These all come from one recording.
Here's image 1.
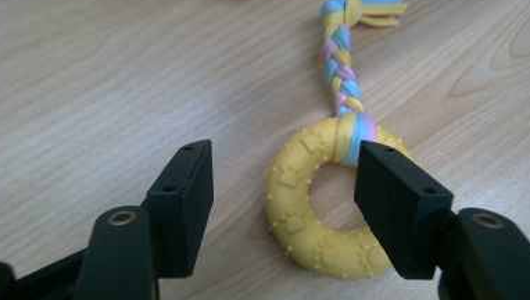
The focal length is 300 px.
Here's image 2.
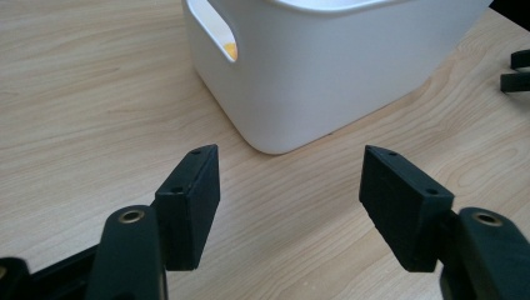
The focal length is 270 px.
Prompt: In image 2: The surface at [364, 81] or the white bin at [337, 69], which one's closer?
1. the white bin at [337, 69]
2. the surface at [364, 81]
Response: 1

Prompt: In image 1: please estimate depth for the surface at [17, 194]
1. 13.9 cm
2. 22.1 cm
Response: 1

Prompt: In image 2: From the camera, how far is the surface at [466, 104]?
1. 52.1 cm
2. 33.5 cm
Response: 2

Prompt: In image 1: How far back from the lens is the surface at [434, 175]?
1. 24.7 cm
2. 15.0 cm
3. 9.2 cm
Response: 2

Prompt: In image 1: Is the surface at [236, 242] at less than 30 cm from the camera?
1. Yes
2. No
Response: 1

